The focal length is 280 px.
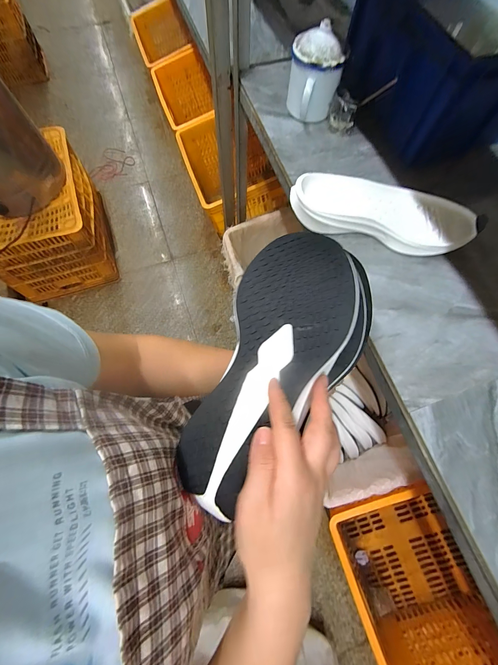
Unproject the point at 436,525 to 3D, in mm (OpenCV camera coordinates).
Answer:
(663, 682, 978)

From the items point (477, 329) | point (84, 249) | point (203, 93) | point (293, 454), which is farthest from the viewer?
point (203, 93)

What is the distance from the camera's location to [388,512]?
104.3cm

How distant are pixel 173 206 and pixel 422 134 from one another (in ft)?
4.949

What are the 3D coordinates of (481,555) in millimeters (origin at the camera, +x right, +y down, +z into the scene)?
(280, 268, 333)

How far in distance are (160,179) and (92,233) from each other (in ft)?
2.491

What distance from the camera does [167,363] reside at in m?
0.343

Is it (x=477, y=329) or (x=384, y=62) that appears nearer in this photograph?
(x=477, y=329)

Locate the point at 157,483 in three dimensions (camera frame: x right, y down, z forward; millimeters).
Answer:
(-64, 105, 193)

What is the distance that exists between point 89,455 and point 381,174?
0.638 m

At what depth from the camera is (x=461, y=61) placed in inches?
16.04

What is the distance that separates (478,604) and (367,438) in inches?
23.11

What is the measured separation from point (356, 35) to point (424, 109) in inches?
9.67

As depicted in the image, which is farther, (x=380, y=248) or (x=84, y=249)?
(x=84, y=249)

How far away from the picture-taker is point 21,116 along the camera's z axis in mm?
1073

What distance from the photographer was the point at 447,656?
770 mm

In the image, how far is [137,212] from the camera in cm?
173.2

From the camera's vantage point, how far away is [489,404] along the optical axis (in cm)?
39.4

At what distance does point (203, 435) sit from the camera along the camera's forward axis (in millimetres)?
247

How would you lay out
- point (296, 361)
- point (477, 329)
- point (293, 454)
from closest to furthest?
point (293, 454) → point (296, 361) → point (477, 329)

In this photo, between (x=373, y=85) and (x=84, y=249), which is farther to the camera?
(x=84, y=249)

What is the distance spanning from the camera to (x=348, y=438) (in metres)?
1.078

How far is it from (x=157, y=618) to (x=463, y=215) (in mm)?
615
